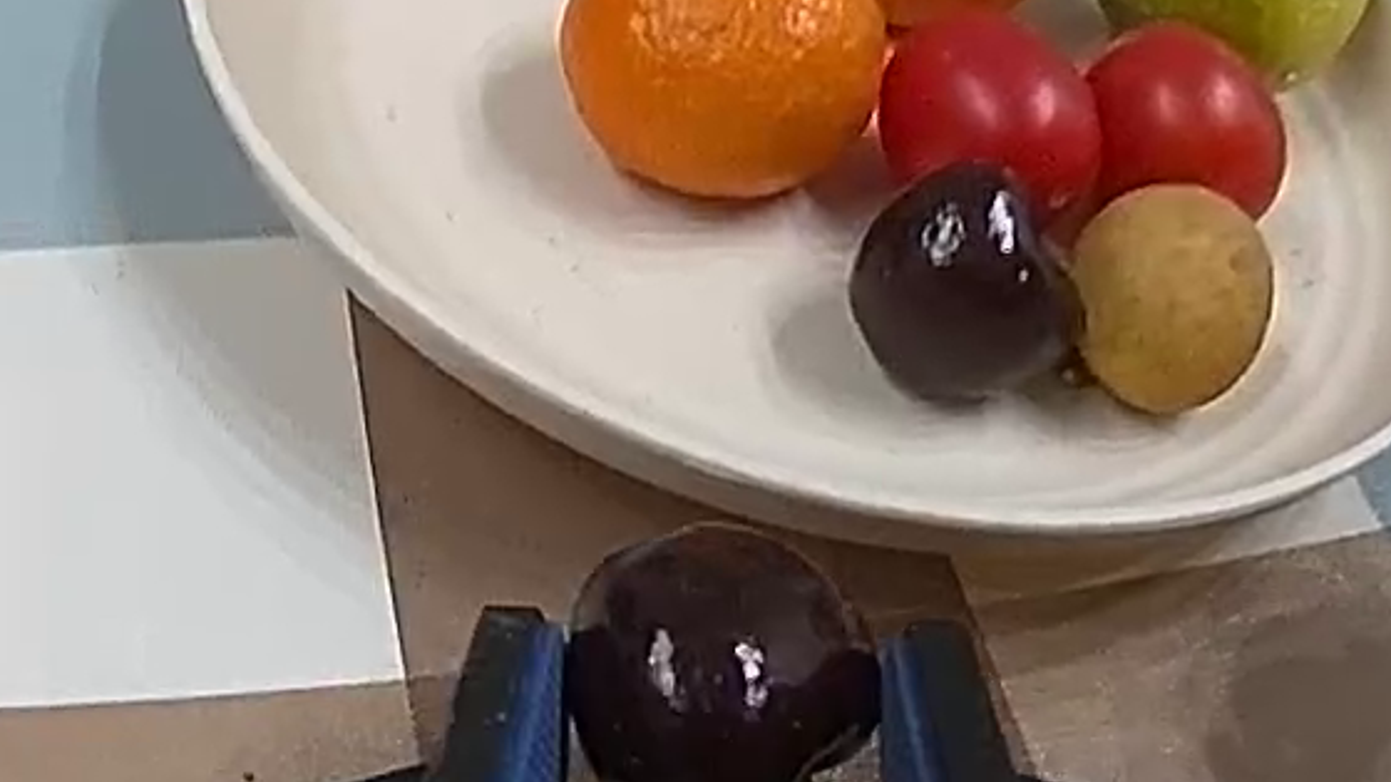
Compared with the cream plate located at (x=368, y=98), is the dark cherry located at (x=955, y=284) on the right or the left in the picture?
right

Based on the image, is the dark cherry located at (x=955, y=284) more than 3 inches across? True or false?
False.

With respect to the longan located at (x=1171, y=296), is the cream plate located at (x=368, y=98) on the right or the left as seen in the photo?
left

Assuming the longan located at (x=1171, y=296) stays put, should the cream plate located at (x=368, y=98) be carried down or up in the picture to reach it?
down

Compared to the dark cherry located at (x=955, y=284), which way vertically is the cream plate located at (x=368, y=98) in the image, down or up?
up

